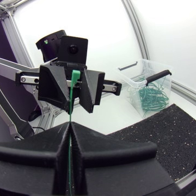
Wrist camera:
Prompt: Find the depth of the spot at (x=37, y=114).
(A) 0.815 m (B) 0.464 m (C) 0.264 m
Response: A

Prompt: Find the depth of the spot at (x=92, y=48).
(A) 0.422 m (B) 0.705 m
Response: B

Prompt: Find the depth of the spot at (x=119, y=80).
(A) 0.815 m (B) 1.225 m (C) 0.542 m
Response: A

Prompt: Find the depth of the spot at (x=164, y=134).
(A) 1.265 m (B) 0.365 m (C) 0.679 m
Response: B

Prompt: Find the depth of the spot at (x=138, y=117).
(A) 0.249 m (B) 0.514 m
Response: B

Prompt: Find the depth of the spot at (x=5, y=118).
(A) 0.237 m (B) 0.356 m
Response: B

